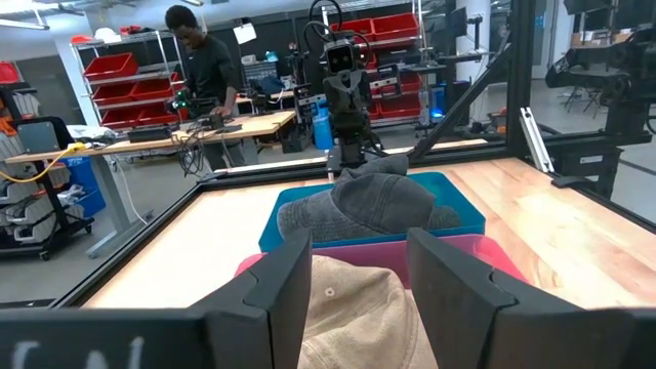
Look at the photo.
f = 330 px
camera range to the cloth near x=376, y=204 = 386mm
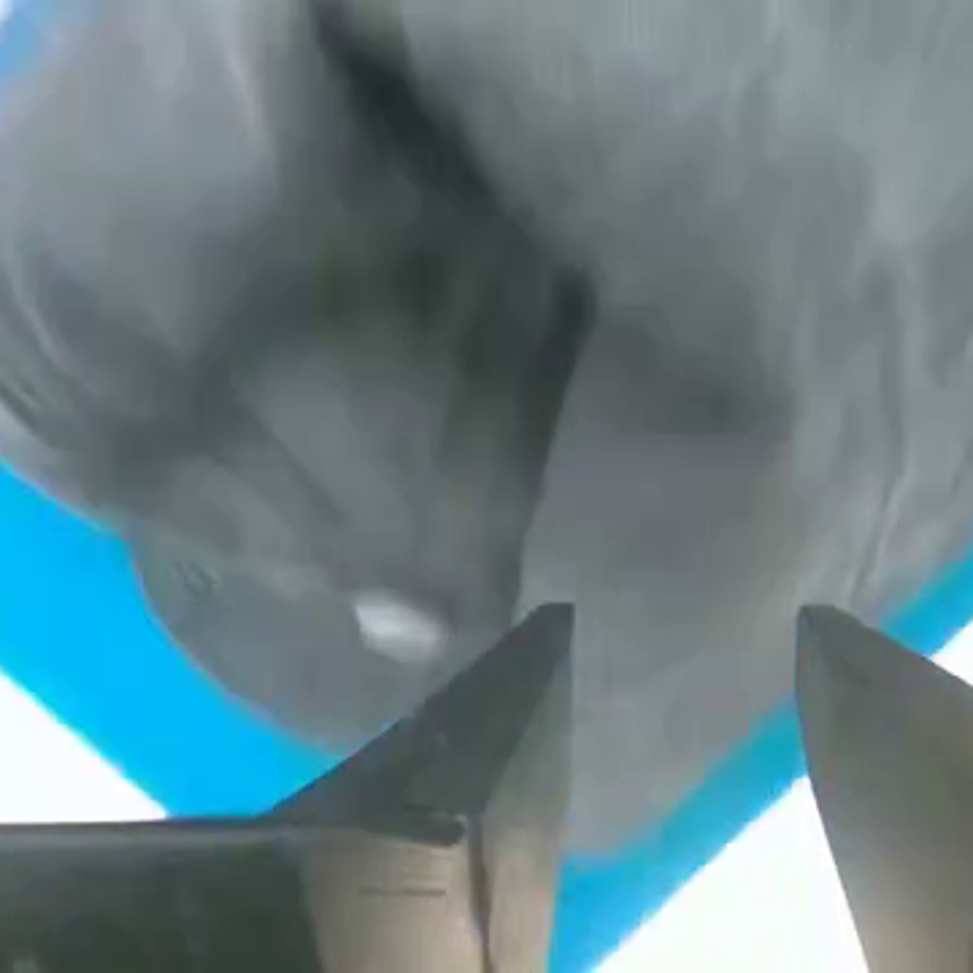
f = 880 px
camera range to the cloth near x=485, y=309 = 169mm
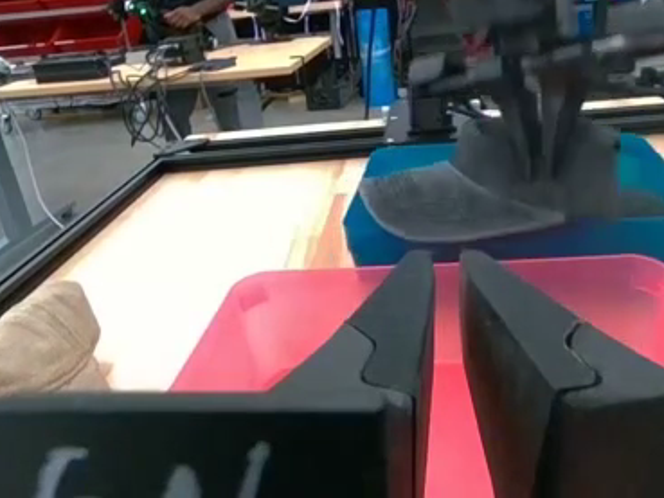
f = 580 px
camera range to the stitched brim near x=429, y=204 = 396mm
